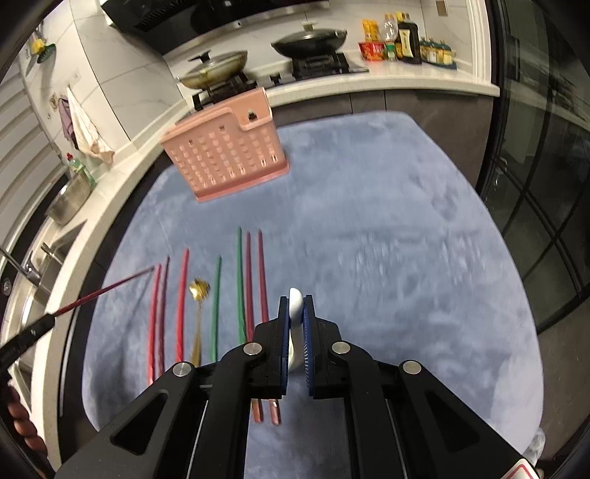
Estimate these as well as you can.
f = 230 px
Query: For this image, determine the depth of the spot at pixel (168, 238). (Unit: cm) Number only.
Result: 36.5
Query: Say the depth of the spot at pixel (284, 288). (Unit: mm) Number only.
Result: 253
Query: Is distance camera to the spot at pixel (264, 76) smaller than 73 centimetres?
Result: no
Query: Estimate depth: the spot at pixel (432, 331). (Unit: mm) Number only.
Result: 181
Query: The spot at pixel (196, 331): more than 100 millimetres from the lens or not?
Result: yes
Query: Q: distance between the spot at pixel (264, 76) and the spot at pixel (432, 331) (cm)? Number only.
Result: 126.4
